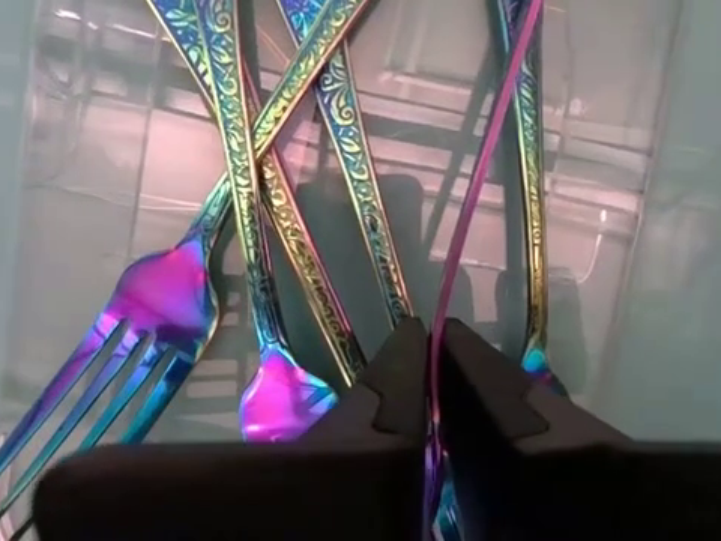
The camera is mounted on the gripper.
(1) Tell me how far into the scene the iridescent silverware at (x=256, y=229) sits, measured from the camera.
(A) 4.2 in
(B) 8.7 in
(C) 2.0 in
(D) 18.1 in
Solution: (A) 4.2 in
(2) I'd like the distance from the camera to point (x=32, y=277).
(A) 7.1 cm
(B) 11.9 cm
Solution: (B) 11.9 cm
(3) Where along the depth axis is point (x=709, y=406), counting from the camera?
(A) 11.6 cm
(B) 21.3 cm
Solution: (A) 11.6 cm
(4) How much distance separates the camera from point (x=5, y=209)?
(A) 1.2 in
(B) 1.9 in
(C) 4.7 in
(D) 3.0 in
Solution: (C) 4.7 in
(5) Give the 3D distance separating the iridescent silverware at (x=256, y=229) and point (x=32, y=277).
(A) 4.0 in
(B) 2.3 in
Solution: (B) 2.3 in
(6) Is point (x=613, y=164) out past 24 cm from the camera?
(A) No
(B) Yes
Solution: (A) No
